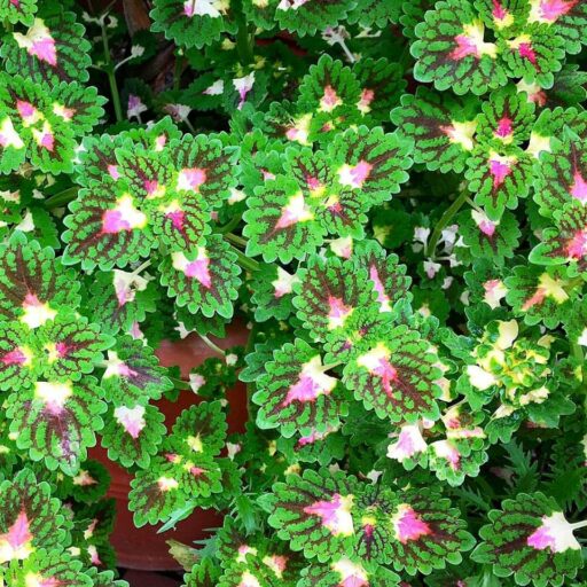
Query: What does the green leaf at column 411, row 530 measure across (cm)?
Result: 4.1cm
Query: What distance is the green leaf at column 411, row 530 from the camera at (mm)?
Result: 655mm
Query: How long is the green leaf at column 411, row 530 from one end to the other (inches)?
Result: 2.3in
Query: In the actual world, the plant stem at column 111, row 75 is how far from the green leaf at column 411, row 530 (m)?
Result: 0.344m
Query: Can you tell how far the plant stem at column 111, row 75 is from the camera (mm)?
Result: 813mm
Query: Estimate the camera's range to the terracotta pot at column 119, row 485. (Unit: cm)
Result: 80.9cm
